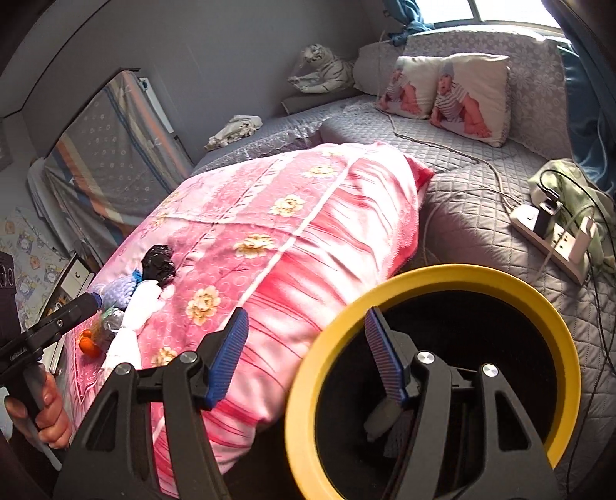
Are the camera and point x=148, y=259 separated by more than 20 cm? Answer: Yes.
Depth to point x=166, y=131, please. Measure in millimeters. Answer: 1663 mm.
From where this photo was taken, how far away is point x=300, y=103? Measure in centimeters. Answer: 180 cm.
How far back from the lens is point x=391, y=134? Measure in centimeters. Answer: 80 cm.
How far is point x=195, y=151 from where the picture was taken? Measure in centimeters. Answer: 211 cm.
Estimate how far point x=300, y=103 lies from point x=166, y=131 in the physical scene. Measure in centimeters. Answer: 124 cm.
